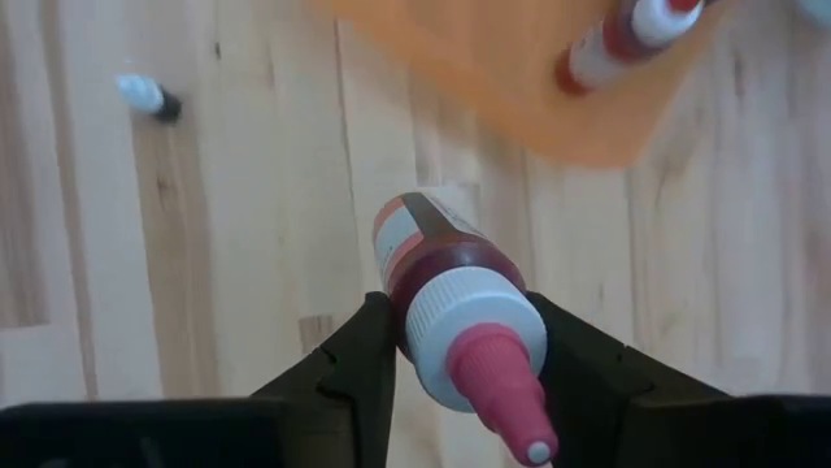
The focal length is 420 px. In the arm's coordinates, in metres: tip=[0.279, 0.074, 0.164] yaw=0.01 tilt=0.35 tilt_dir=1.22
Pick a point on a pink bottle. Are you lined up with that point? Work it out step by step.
Pink bottle: at (447, 298)
Where the gripper would land: (457, 307)
Error right in the picture ~ -0.007 m
Error up in the picture ~ 0.006 m
Picture right, in the arm's axes = (cos(yaw), sin(yaw)) = (cos(0.01), sin(0.01)) = (1.000, 0.010)
Picture up, in the arm's axes = (-sin(yaw), cos(yaw)) = (-0.010, 1.000)
Move = error right * picture right + error up * picture up = -0.007 * (1.000, 0.010) + 0.006 * (-0.010, 1.000) = (-0.007, 0.006) m
New position = tip + move = (0.279, 0.074) + (-0.007, 0.006) = (0.272, 0.080) m
Length of the move = sqrt((-0.007)**2 + 0.006**2) = 0.009 m
Lined up (within 0.02 m)? 0.009 < 0.02, so yes
